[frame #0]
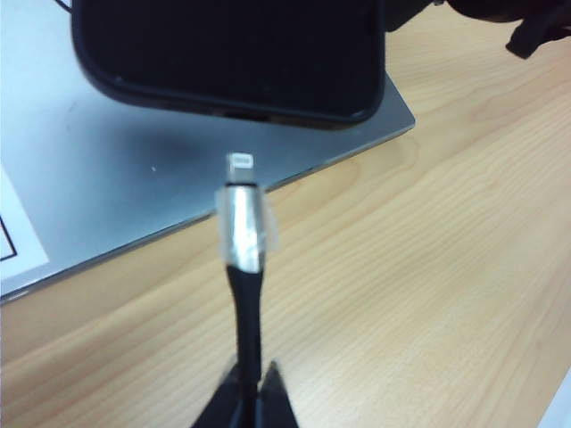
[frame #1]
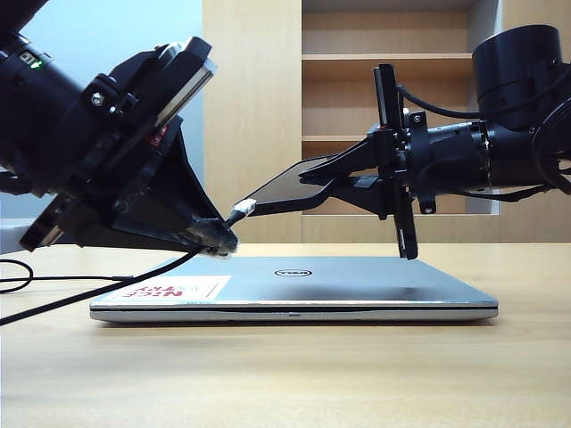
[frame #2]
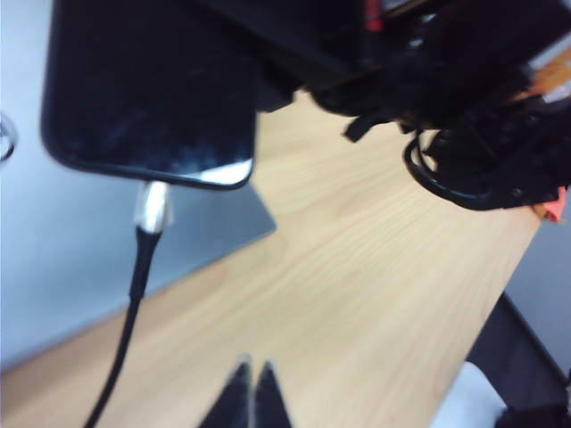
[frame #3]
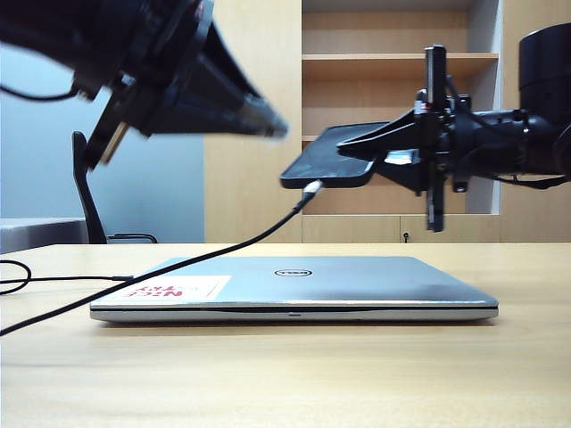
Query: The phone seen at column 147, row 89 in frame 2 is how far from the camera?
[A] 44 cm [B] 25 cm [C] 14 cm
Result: [C] 14 cm
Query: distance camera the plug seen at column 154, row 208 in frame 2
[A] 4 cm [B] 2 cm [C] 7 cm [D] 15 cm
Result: [D] 15 cm
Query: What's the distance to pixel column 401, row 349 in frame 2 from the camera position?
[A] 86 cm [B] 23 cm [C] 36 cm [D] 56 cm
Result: [C] 36 cm
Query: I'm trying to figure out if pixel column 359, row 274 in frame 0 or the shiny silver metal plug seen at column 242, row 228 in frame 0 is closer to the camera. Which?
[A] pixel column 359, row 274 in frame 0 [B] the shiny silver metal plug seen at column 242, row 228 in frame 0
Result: [B] the shiny silver metal plug seen at column 242, row 228 in frame 0
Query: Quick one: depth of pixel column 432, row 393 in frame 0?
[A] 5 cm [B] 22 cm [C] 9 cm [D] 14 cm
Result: [B] 22 cm
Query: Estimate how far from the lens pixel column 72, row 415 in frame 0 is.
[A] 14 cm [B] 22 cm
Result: [A] 14 cm
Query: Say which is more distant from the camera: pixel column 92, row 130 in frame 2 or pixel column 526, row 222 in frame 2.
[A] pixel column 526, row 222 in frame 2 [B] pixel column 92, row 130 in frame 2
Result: [A] pixel column 526, row 222 in frame 2
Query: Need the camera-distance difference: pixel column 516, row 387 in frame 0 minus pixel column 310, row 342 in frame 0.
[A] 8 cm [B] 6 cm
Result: [B] 6 cm
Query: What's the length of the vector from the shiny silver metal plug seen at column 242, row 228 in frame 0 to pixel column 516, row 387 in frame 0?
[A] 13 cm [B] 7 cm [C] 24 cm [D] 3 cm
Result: [C] 24 cm
